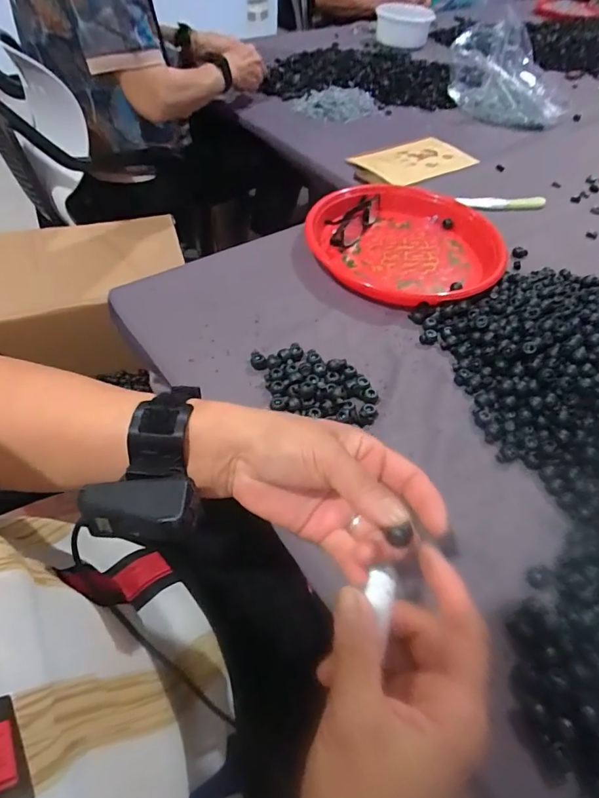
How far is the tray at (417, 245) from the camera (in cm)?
61.0
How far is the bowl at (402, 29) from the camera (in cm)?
136.5
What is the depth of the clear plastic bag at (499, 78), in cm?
98.8
